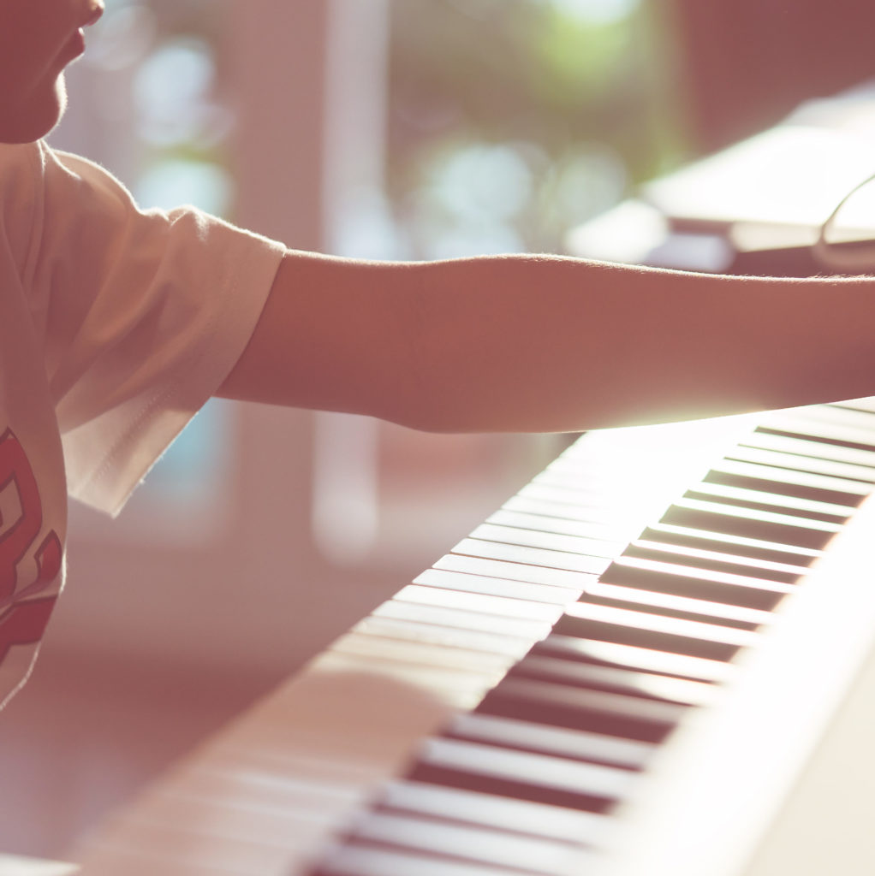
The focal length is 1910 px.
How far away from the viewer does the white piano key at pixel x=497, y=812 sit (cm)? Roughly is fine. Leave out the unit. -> 72
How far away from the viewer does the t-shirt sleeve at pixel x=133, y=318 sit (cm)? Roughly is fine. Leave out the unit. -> 117
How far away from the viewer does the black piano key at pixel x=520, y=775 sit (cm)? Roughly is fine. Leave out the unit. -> 75
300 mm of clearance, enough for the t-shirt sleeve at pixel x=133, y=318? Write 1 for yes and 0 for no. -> 1
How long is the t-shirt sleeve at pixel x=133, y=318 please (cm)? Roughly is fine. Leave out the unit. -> 20
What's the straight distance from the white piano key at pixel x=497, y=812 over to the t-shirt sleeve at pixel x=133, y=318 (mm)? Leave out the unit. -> 537
